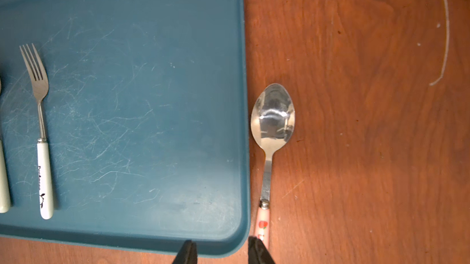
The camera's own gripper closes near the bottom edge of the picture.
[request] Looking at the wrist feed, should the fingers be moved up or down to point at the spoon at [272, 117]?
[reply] up
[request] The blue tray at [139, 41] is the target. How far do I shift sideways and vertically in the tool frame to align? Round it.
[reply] 0.09m to the left and 0.09m up
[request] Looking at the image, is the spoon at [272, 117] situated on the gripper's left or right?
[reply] right
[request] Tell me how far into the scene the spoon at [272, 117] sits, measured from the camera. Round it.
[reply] 0.15m
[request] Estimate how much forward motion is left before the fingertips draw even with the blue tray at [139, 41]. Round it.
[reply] 0.15m
